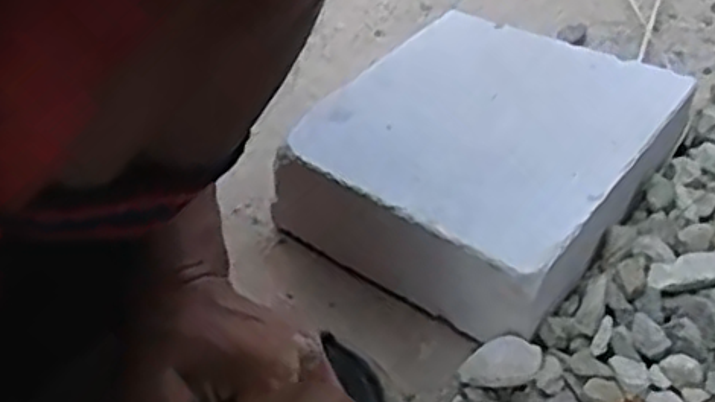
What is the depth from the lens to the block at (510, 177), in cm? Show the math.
Edge pixels: (300, 118), (583, 274)
Physical size across the view ≈ 22.9 cm
Size in the image = √((583 − 300)² + (274 − 118)²) = 323 px
Focal length ≈ 880 px
Depth = focal length × physical size ÷ size in the image = 880 × 22.9 ÷ 323 = 62.4 cm
